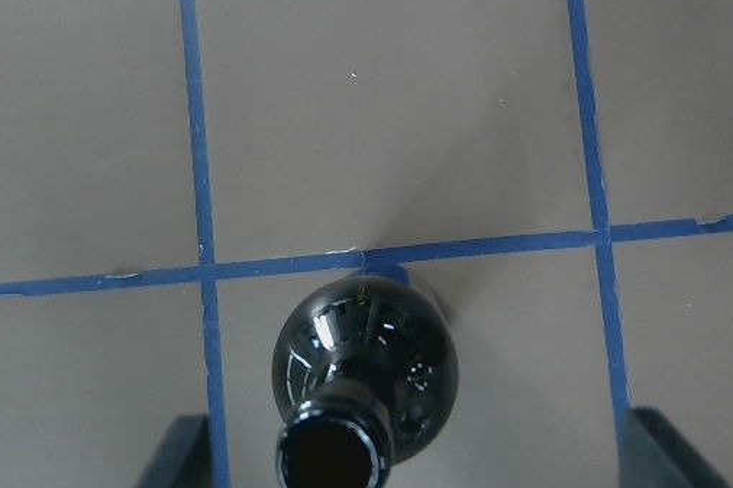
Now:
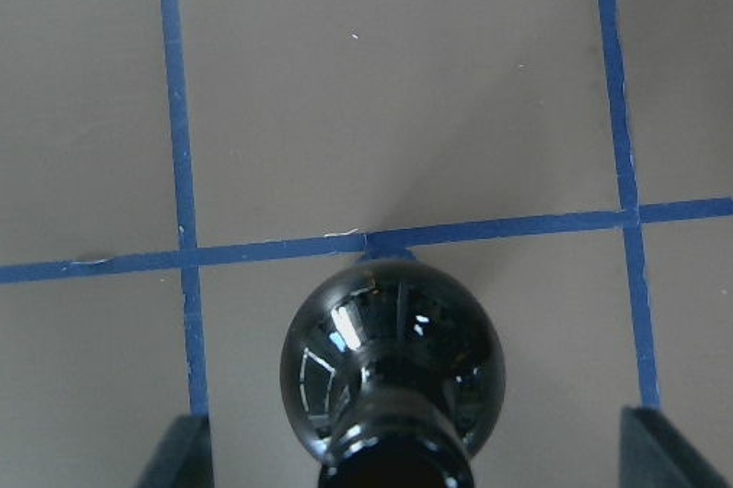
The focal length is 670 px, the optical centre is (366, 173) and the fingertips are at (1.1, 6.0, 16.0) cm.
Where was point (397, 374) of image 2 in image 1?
[357, 371]
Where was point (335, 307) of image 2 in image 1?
[317, 315]
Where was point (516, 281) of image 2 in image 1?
[498, 294]
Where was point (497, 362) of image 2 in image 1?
[451, 364]
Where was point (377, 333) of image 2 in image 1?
[348, 337]
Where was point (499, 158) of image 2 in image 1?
[482, 183]
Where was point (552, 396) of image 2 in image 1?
[530, 398]
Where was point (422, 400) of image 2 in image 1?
[368, 391]
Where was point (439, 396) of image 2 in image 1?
[388, 390]
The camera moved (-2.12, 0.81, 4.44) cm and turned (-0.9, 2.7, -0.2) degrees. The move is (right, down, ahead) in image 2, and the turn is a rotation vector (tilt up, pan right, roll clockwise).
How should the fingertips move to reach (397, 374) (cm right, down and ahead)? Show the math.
In image 1: (357, 371)
Lens distortion: small
With the camera's turn undone = (357, 371) rotated by (0.9, -2.7, 0.2) degrees = (325, 360)
Parallax in x = 325 - 397 = -72 px
Pixels from centre = 325 - 366 = -41 px
Depth = (focal length * move right - pixels from centre * move ahead) / parallax = (670 * (-2.12) - (-41) * 4.44) / (-72) = (-1420.4 - (-182.04)) / (-72) = -1238.36 / (-72) = 17.2 cm
Right of the camera = (x - centre x) * depth / focal length = (397 - 366) * 17.2 / 670 = 0.8 cm
Down from the camera = (y - centre y) * depth / focal length = (374 - 173) * 17.2 / 670 = 5.2 cm
Offset = (right, down, depth) - fingertips = (0.8, 5.2, 17.2) - (1.1, 6.0, 16.0) = (-0.3, -0.8, 1.2) cm
Would closing now pinch that exact spot? maybe
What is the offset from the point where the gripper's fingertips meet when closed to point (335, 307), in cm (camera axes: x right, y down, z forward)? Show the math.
In image 1: (317, 315)
Lens distortion: small
With the camera's turn undone = (317, 315) rotated by (0.9, -2.7, 0.2) degrees = (285, 304)
Parallax in x = 285 - 335 = -50 px
Pixels from centre = 285 - 366 = -81 px
Depth = (focal length * move right - pixels from centre * move ahead) / parallax = (670 * (-2.12) - (-81) * 4.44) / (-50) = (-1420.4 - (-359.64)) / (-50) = -1060.76 / (-50) = 21.2 cm
Right of the camera = (x - centre x) * depth / focal length = (335 - 366) * 21.2 / 670 = -1.0 cm
Down from the camera = (y - centre y) * depth / focal length = (307 - 173) * 21.2 / 670 = 4.2 cm
Offset = (right, down, depth) - fingertips = (-1.0, 4.2, 21.2) - (1.1, 6.0, 16.0) = (-2.1, -1.8, 5.2) cm
Would closing now pinch that exact spot? no
